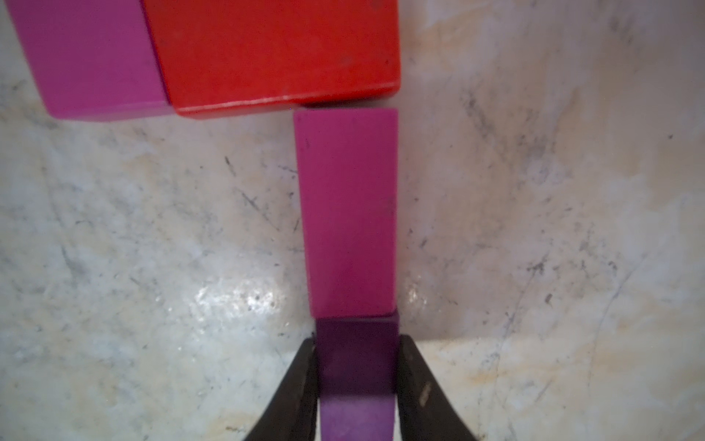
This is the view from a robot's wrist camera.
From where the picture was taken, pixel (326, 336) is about 85 mm away.
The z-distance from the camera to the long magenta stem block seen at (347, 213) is 76 mm.
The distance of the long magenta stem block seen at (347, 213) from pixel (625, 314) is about 133 mm.
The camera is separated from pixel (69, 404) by 104 mm.
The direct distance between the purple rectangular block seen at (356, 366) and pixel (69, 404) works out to 124 mm.
